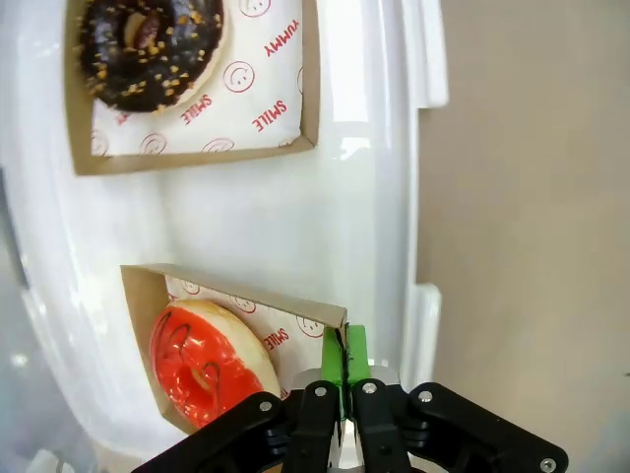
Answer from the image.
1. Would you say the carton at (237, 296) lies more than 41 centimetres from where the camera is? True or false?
False.
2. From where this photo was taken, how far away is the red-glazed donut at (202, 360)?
Roughly 16 centimetres.
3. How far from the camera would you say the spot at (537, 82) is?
Roughly 17 centimetres.
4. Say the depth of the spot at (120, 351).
Roughly 24 centimetres.
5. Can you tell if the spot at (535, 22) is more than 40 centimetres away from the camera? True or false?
False.
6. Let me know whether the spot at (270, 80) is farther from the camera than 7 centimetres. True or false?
True.
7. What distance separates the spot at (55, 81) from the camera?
Roughly 17 centimetres.
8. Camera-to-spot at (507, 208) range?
Roughly 20 centimetres.
